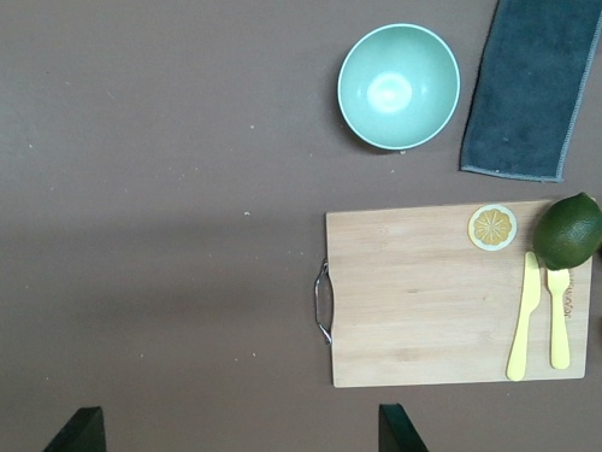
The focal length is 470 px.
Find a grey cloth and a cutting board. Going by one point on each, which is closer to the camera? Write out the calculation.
Grey cloth: pixel (553, 6), depth ~ 53.0 cm
Cutting board: pixel (428, 301), depth ~ 60.1 cm
Comparison: 53.0 < 60.1
Answer: grey cloth
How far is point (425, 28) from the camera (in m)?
0.547
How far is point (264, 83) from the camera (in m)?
0.567
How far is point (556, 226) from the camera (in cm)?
52.3
